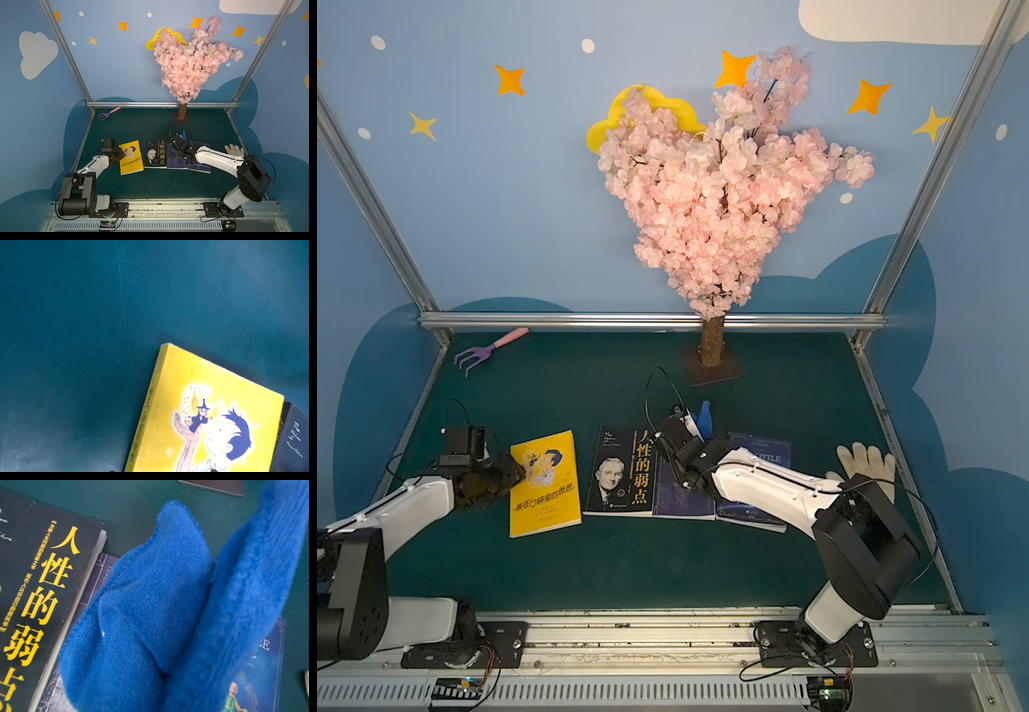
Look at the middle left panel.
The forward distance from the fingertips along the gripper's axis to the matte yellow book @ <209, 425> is 51mm.
